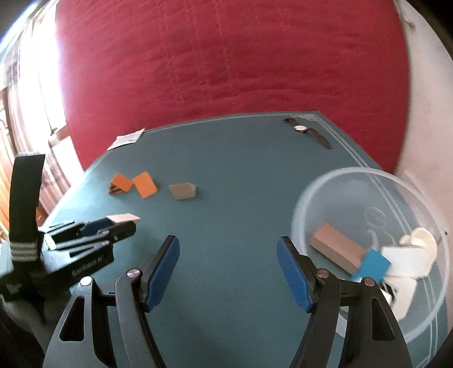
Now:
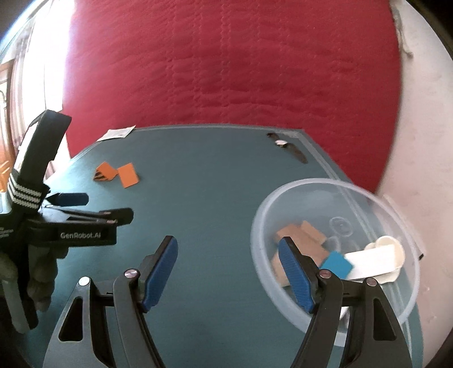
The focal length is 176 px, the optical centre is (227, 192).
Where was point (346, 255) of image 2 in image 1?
[382, 250]
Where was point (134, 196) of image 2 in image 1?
[155, 206]
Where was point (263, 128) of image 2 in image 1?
[277, 113]
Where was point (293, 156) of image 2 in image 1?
[316, 142]
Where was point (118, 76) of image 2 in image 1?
[117, 81]
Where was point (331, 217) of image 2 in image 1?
[365, 209]
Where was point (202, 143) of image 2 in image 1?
[218, 138]
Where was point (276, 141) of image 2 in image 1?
[295, 127]
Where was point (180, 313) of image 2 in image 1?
[224, 332]
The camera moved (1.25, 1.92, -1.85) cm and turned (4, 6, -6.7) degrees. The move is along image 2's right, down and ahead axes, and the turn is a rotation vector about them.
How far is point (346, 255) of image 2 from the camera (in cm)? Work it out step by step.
In image 1: (382, 250)
Lens distortion: too large to triangulate
Depth: about 14.3 cm
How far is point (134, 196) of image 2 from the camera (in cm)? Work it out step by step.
In image 1: (155, 206)
Lens distortion: too large to triangulate
Depth: about 25.2 cm
